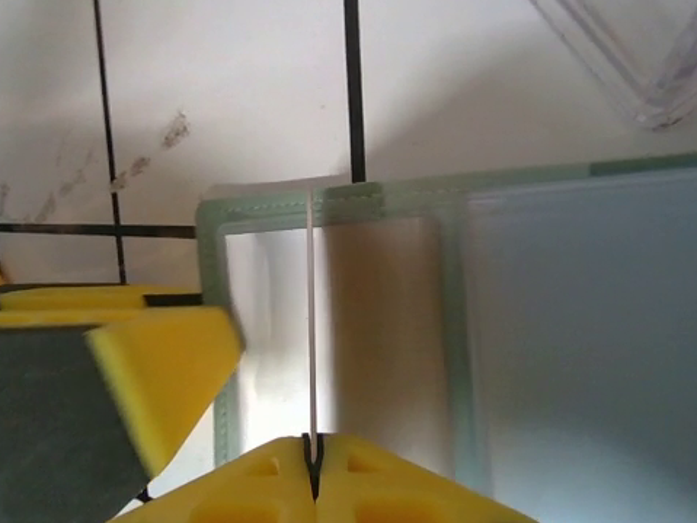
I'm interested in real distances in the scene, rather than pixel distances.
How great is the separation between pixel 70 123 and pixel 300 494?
0.178 m

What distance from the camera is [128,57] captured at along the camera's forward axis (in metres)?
0.176

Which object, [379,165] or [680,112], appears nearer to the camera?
[680,112]

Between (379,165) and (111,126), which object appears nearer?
(379,165)

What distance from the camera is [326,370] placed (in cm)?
14.3

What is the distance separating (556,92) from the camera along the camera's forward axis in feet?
0.355

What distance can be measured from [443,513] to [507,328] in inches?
1.99

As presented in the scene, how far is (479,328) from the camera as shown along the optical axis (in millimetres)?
116

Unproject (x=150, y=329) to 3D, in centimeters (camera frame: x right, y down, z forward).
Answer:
(-4.4, 1.5, 12.6)

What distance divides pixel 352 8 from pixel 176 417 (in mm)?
101

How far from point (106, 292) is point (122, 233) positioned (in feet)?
0.127

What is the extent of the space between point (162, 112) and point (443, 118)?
93 mm

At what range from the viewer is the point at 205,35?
15.6 cm

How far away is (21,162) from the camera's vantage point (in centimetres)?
22.5

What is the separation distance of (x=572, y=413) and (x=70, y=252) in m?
0.184

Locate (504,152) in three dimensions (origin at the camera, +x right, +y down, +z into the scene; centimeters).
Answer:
(3.0, -2.1, 11.5)

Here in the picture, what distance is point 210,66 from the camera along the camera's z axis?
0.513 feet

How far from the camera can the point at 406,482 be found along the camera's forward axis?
7.4 cm

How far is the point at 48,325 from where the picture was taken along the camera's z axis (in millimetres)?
117

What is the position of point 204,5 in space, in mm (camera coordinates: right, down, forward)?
(-40, -70, 154)

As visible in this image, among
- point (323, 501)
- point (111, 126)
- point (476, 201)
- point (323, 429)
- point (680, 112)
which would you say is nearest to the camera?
point (323, 501)

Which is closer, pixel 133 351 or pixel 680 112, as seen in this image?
pixel 680 112

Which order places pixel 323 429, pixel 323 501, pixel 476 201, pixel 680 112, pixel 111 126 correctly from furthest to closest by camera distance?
pixel 111 126, pixel 323 429, pixel 476 201, pixel 680 112, pixel 323 501
